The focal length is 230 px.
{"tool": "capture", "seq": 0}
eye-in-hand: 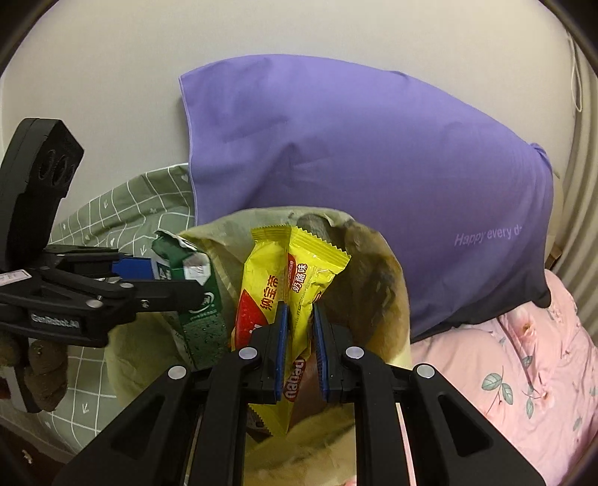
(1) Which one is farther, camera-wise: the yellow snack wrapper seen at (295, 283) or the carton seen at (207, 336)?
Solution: carton
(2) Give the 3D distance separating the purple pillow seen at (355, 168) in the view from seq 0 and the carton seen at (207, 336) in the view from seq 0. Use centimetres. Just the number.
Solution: 24.1
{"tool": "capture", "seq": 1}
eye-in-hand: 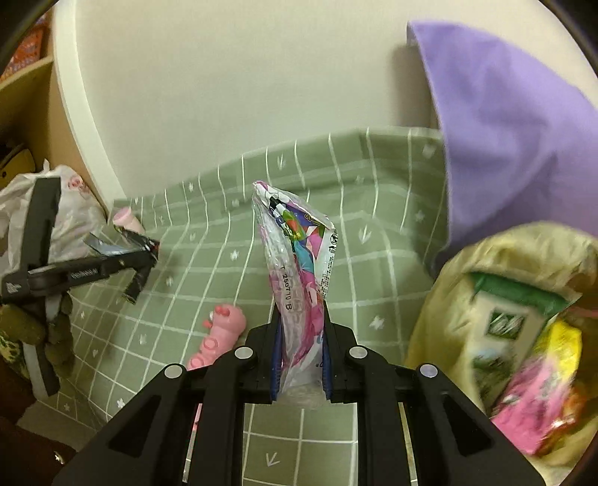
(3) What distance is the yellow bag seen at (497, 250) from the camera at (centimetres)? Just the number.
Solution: 12.1
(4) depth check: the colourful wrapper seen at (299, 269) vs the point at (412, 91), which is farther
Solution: point at (412, 91)
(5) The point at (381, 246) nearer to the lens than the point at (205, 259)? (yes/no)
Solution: Yes.
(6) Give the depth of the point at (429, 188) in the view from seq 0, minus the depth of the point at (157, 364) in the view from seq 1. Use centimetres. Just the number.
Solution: 8.3
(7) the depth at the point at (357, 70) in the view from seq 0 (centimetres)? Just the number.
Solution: 26.4
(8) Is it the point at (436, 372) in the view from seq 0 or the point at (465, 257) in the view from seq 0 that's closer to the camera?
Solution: point at (436, 372) in the view from seq 0
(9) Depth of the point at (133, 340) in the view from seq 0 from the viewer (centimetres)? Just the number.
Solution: 15.3
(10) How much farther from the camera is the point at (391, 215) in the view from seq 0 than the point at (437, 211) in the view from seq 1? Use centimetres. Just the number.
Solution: 5.0
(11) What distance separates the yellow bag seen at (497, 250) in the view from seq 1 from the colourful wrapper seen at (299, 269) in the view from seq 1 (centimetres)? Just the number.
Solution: 14.4
